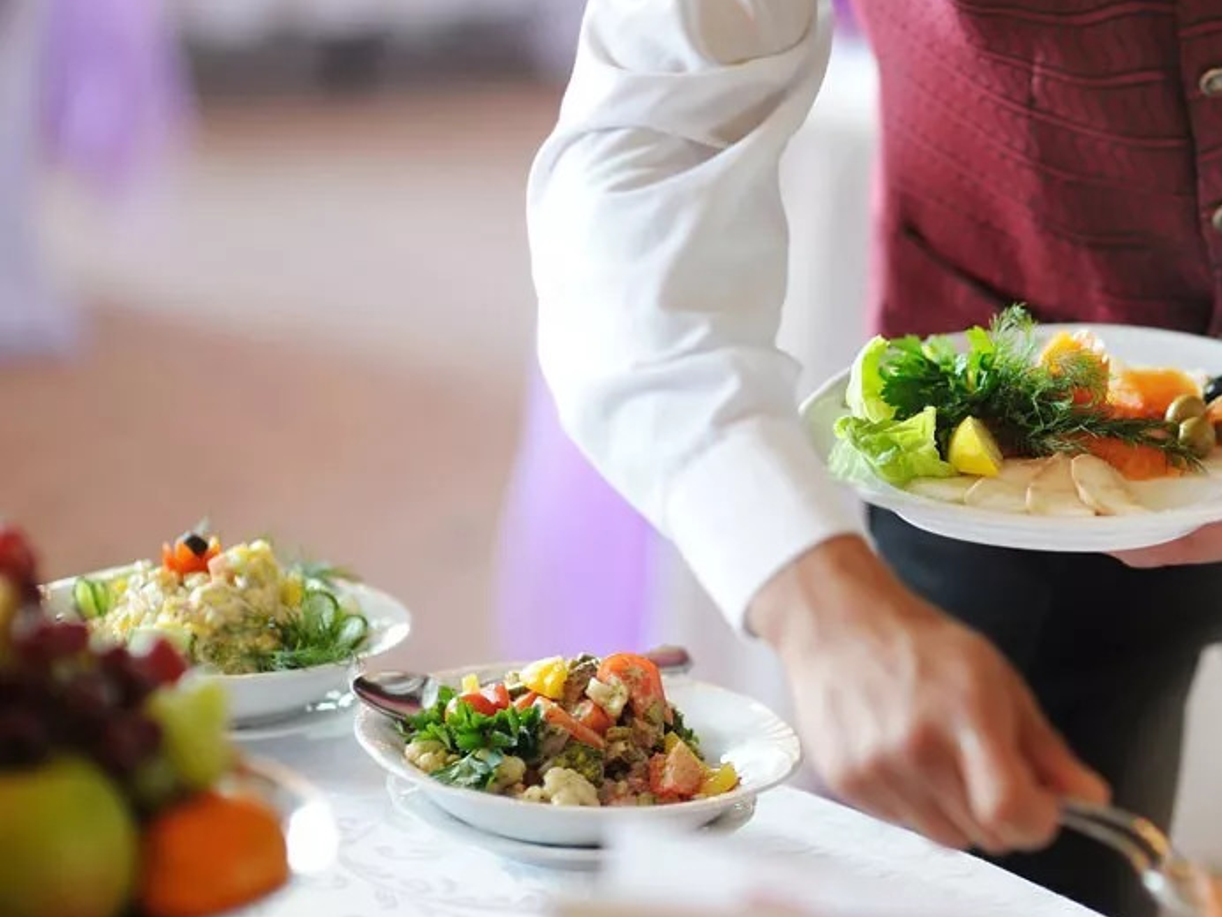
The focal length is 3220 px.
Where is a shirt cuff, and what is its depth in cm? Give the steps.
Position in the image: (753, 511)
Edge pixels: (698, 576), (807, 442)
Size in pixels = √((807 − 698)² + (576 − 442)²) = 173 px
Physical size ≈ 8.0 cm
Depth = focal length × physical size / size in pixels = 3220 × 8.0 / 173 = 148.9 cm
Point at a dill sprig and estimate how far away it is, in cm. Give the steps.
Position in the image: (1014, 391)
Edge pixels: (883, 356), (1198, 458)
Size in pixels = √((1198 − 883)² + (458 − 356)²) = 331 px
Physical size ≈ 17.0 cm
Depth = focal length × physical size / size in pixels = 3220 × 17.0 / 331 = 165.4 cm
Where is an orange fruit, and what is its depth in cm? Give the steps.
Position in the image: (209, 857)
Edge pixels: (138, 893), (281, 826)
Size in pixels = √((281 − 138)² + (893 − 826)²) = 158 px
Physical size ≈ 6.0 cm
Depth = focal length × physical size / size in pixels = 3220 × 6.0 / 158 = 122.3 cm
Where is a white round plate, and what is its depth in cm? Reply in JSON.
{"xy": [1168, 495], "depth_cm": 162.7}
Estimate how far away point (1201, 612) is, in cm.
195.3
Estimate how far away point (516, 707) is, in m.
1.539
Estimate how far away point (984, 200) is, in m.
1.864
